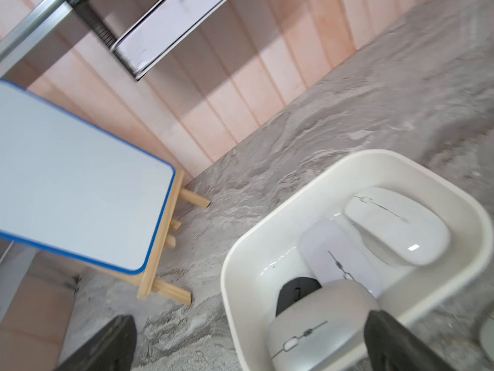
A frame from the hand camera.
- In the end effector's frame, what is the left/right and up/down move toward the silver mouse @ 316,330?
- Move 5.7 cm to the right and 11.5 cm down.
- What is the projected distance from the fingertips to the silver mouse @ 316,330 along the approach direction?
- 7.3 cm more.
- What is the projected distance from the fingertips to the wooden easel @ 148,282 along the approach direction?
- 17.7 cm more.
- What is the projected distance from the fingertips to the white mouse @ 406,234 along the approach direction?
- 13.1 cm more.
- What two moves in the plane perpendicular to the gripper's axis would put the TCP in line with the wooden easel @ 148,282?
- The alignment correction needed for the wooden easel @ 148,282 in the gripper's own frame is 13.8 cm to the left and 17.5 cm down.
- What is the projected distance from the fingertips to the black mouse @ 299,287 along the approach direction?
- 13.7 cm more.
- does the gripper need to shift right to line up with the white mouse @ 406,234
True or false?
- True.
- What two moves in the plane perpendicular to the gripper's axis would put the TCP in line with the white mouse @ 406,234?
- To center the white mouse @ 406,234 on the tool axis, the gripper moves 15.3 cm to the right and 6.4 cm down.
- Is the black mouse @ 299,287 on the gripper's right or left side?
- The black mouse @ 299,287? right.
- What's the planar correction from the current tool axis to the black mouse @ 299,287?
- To line the gripper up with the black mouse @ 299,287 in its own frame, it should move 5.6 cm to the right and 13.9 cm down.
